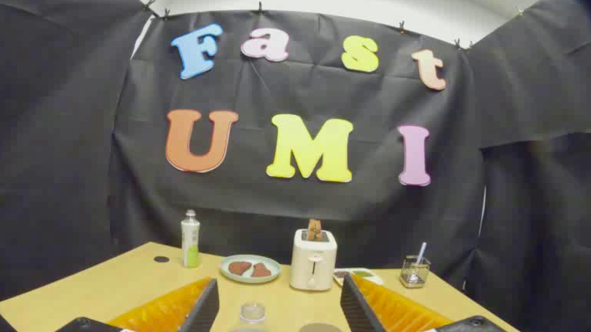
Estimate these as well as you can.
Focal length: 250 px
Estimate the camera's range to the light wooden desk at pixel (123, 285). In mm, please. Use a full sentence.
The depth of the light wooden desk at pixel (123, 285) is 456 mm.

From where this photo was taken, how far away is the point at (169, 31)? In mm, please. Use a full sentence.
The range from the camera to the point at (169, 31) is 1049 mm.

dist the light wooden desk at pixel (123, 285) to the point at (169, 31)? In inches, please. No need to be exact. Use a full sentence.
Between the light wooden desk at pixel (123, 285) and the point at (169, 31), the distance is 54 in.

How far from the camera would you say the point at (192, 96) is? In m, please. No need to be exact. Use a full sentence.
Seen from the camera, the point at (192, 96) lies at a depth of 1.02 m.

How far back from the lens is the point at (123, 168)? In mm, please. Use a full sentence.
The camera sees the point at (123, 168) at a depth of 893 mm.

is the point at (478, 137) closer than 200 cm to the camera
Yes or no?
yes

